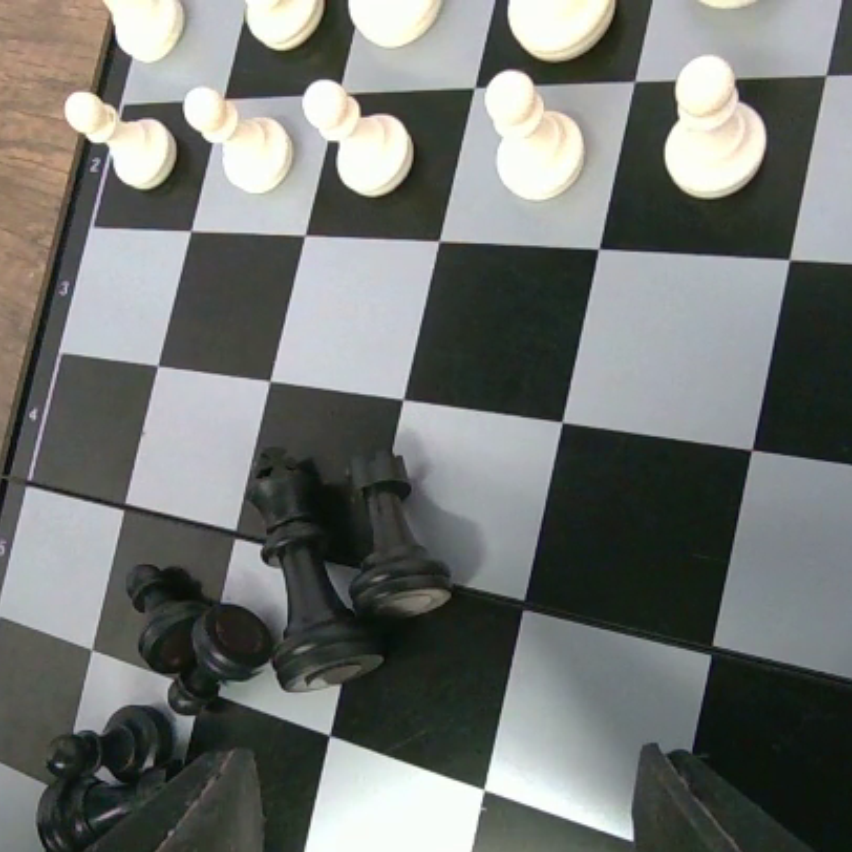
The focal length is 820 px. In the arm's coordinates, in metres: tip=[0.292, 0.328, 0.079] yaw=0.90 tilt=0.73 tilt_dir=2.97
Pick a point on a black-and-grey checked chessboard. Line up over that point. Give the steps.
Black-and-grey checked chessboard: pixel (756, 452)
Where the gripper would land: (554, 757)
Gap right in the image ≈ 0.035 m
Gap up in the image ≈ 0.049 m
Image right, in the arm's axes = (cos(yaw), sin(yaw)) = (cos(0.90), sin(0.90)) = (0.622, 0.783)
Image up, in the arm's axes = (-sin(yaw), cos(yaw)) = (-0.783, 0.622)
Move = gap right × image right + gap up × image up = 0.035 × (0.622, 0.783) + 0.049 × (-0.783, 0.622) = (-0.017, 0.058) m
Goal = tip + move = (0.292, 0.328) + (-0.017, 0.058) = (0.275, 0.386) m
Distance to move = √((-0.017)² + 0.058²) = 0.060 m
Lined up before the move (within 0.02 m)? 0.060 ≥ 0.02, so no
